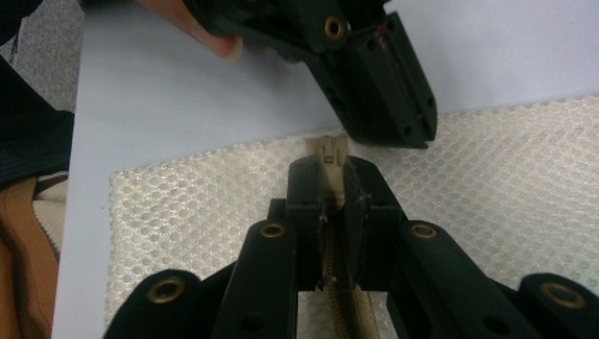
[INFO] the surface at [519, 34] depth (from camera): 13.7 cm
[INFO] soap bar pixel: not in this picture
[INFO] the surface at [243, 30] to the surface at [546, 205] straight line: 11.5 cm
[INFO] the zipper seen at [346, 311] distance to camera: 8.3 cm
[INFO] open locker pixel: no open locker in view
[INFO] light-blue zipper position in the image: light-blue zipper not visible
